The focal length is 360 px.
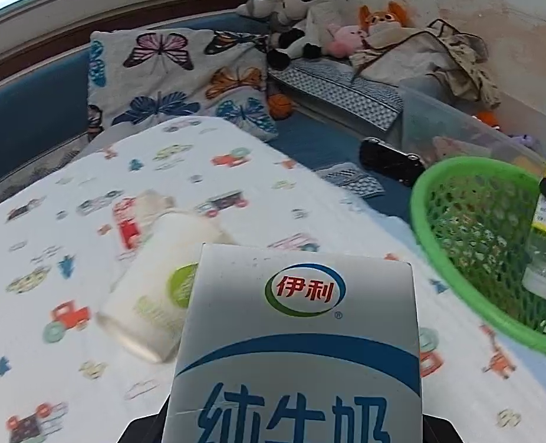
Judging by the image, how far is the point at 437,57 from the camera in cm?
85.4

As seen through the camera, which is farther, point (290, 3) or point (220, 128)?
point (290, 3)

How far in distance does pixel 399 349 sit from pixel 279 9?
1358 millimetres

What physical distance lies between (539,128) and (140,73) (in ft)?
3.652

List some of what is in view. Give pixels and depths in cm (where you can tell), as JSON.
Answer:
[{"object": "butterfly cushion", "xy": [177, 76], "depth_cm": 102.1}, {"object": "basket", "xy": [466, 223]}, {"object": "white paper cup", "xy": [156, 300], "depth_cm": 19.5}]

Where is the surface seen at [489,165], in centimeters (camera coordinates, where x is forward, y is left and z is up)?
(38.9, -26.3, 8.1)

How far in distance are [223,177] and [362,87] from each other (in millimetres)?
769

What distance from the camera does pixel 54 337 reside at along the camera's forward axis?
231 millimetres

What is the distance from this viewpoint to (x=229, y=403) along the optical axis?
74 mm

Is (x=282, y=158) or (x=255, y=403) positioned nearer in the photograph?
(x=255, y=403)

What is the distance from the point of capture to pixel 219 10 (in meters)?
1.382

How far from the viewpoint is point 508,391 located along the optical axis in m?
0.184

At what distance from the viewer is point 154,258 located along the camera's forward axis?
20.9cm

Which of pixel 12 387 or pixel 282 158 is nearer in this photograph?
pixel 12 387

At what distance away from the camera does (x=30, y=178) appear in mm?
976

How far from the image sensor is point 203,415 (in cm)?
7.3

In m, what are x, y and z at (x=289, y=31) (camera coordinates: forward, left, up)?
(1.183, -0.050, 0.693)

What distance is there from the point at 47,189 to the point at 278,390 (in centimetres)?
43.7
